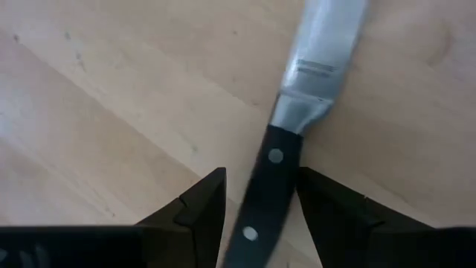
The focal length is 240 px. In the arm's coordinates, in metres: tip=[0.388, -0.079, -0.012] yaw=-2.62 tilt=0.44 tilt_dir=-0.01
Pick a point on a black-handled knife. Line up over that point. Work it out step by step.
Black-handled knife: pixel (277, 161)
Where the gripper would land: (262, 176)
Error right in the picture ~ 0.010 m
Error up in the picture ~ 0.011 m
Picture right, in the arm's axes = (cos(yaw), sin(yaw)) = (cos(-2.62), sin(-2.62)) = (-0.867, -0.498)
Picture up, in the arm's axes = (-sin(yaw), cos(yaw)) = (0.498, -0.867)
Move = error right * picture right + error up * picture up = 0.010 * (-0.867, -0.498) + 0.011 * (0.498, -0.867) = (-0.003, -0.015) m
New position = tip + move = (0.388, -0.079) + (-0.003, -0.015) = (0.385, -0.094) m
Length of the move = sqrt((-0.003)**2 + (-0.015)**2) = 0.015 m
Lined up before the move (within 0.02 m)? 0.015 < 0.02, so yes
